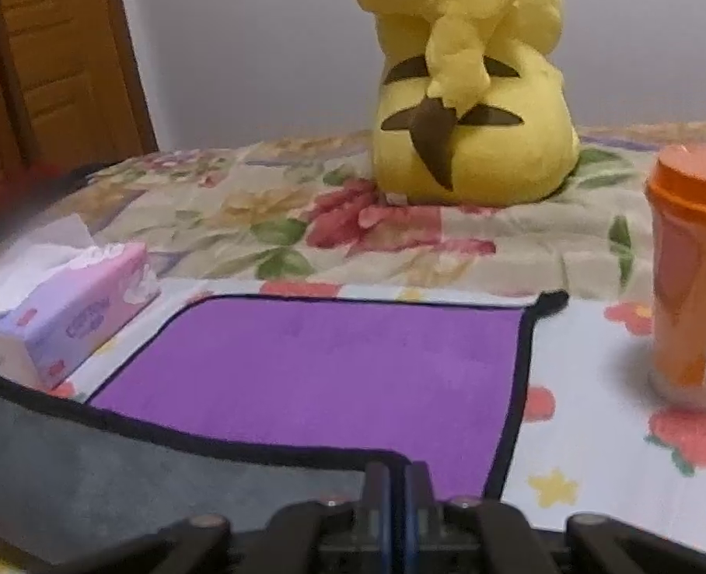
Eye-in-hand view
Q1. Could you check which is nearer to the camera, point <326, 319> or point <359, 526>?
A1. That's point <359, 526>.

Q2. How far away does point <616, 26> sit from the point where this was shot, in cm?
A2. Close to 128.9 centimeters.

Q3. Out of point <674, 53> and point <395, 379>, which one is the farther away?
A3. I'd go with point <674, 53>.

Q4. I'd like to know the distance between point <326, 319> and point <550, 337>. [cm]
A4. They're about 15.9 centimeters apart.

